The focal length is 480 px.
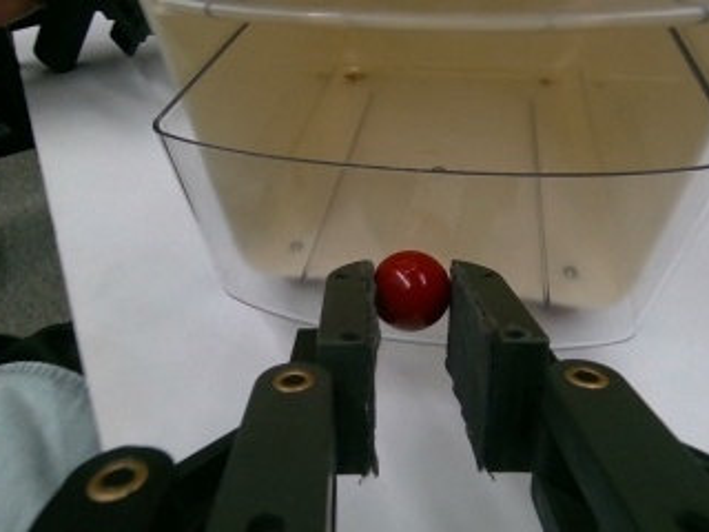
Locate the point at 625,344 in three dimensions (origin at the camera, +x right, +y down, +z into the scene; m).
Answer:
(0.090, 0.026, 0.157)

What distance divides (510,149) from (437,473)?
15.1 centimetres

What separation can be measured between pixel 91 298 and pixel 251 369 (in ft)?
0.245

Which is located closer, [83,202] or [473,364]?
[473,364]

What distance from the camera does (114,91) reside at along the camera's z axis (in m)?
0.290

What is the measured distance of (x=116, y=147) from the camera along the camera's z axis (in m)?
0.253

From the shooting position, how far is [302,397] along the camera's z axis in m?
0.065

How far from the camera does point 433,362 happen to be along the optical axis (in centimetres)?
15.8

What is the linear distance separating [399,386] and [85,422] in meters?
0.171

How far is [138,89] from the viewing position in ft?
0.949

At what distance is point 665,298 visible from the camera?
0.548 ft

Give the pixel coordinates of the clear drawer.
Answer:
[444,167]

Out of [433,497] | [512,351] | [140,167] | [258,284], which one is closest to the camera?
[512,351]

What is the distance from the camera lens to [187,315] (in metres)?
0.179

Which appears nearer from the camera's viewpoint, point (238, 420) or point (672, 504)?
point (672, 504)

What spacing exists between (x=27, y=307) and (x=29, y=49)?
892 millimetres

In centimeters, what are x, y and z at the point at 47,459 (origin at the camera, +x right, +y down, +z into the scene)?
(-13.9, 8.8, 22.2)

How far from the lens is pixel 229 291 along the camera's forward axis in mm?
183
